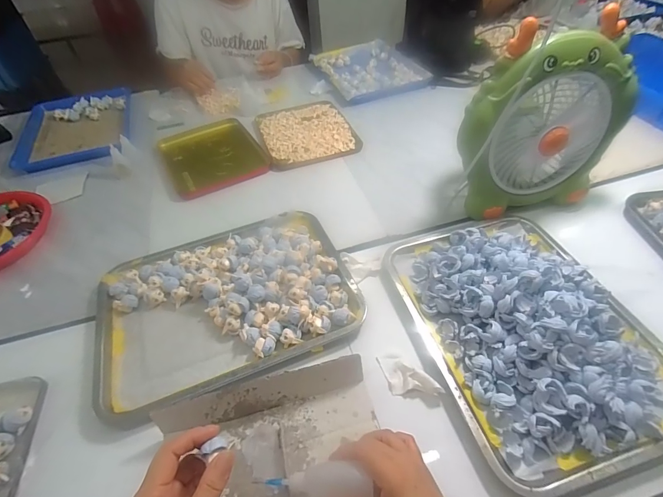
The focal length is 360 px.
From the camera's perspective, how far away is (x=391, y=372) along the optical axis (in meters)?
0.448

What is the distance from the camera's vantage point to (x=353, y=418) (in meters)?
0.417

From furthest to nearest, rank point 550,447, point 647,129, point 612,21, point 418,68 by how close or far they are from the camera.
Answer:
point 418,68, point 647,129, point 612,21, point 550,447

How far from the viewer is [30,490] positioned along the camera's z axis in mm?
391

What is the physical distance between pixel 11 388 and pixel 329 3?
2.323 m

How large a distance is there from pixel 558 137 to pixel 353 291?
36.8cm

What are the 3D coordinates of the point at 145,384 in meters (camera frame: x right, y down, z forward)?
(-0.236, 0.172, 0.462)

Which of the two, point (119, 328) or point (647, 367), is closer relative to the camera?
point (647, 367)

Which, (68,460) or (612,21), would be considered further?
(612,21)

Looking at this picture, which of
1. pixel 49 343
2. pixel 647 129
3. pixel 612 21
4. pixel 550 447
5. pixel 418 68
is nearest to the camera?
pixel 550 447

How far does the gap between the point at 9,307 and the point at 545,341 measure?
748 mm

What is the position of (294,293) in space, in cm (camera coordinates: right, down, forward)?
(-5.0, 6.2, 50.3)

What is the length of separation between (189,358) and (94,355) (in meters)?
0.128

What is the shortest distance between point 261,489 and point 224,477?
0.082 m

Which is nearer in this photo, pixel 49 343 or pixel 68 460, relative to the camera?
pixel 68 460

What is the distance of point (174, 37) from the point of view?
1135mm

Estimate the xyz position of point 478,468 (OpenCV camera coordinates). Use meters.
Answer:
(0.154, 0.231, 0.382)

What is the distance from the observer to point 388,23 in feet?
6.891

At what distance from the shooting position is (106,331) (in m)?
0.506

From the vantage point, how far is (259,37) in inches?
46.47

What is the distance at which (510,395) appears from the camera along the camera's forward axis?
1.329ft

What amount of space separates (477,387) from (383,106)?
2.346ft

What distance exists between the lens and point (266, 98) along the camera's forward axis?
3.216 ft
